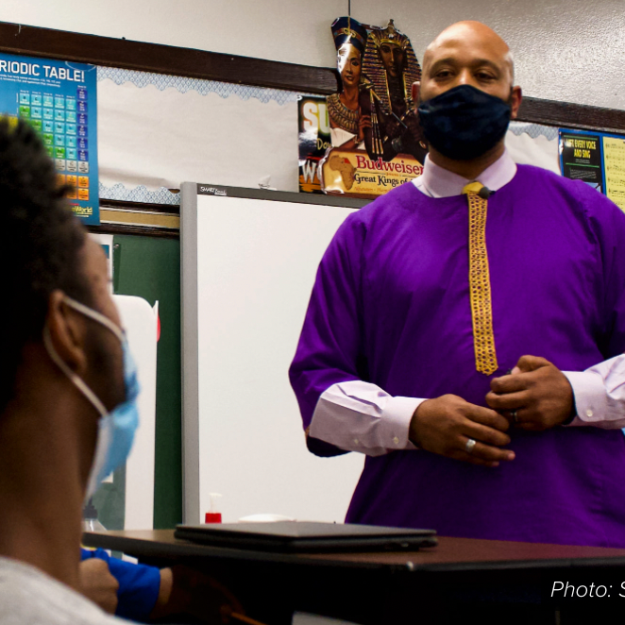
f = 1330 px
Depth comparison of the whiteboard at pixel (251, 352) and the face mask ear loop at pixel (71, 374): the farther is the whiteboard.
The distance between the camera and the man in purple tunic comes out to 1.81m.
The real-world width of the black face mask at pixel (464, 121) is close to 0.13m.
